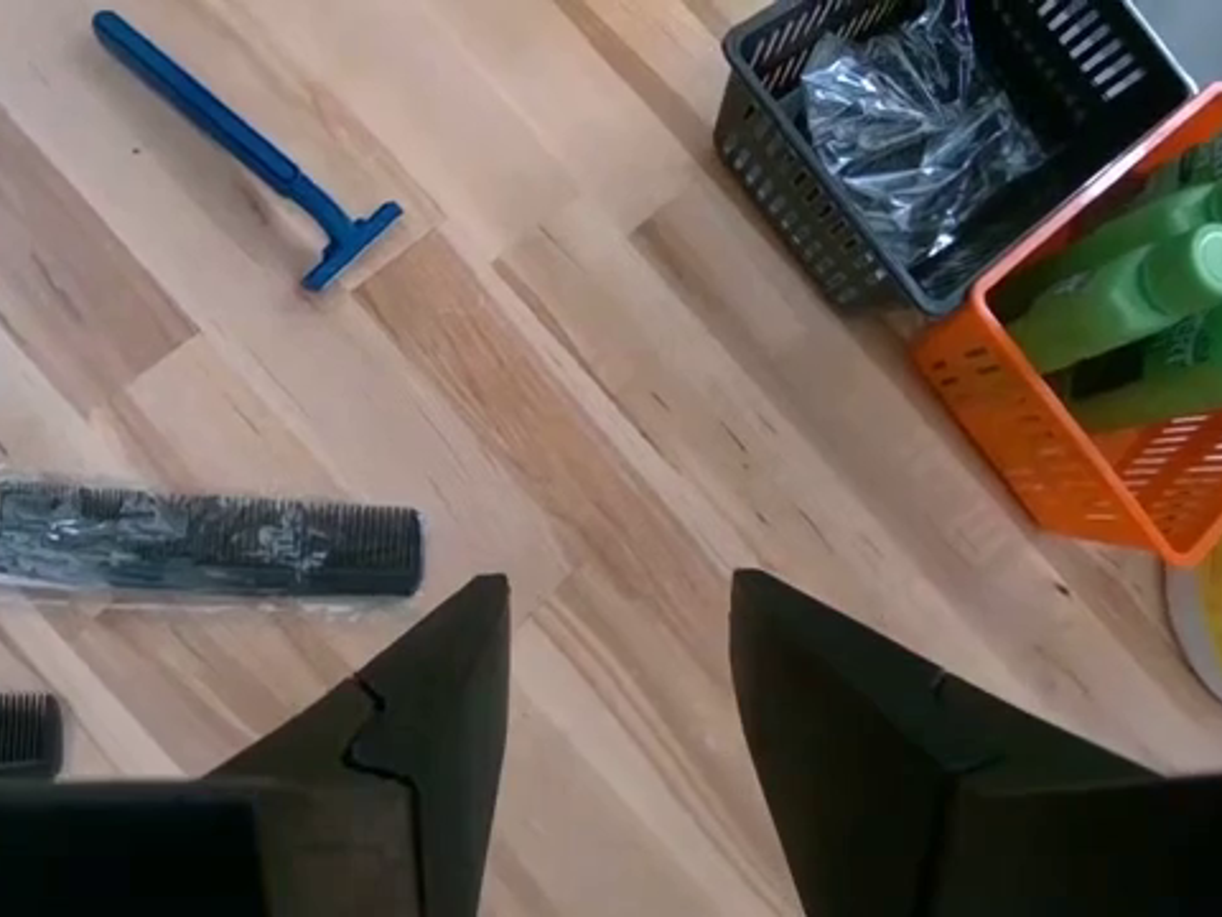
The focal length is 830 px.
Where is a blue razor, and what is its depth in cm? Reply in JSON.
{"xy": [352, 233], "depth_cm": 26.7}
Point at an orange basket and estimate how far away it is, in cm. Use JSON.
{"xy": [1167, 508], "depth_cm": 28.2}
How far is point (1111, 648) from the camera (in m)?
0.315
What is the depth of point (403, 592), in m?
0.257
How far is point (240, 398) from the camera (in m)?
0.258
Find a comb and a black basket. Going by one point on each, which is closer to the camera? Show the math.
Comb: at (70, 536), depth ≈ 23.8 cm
Black basket: at (1093, 80), depth ≈ 31.3 cm
Comparison: 23.8 < 31.3
Closer: comb
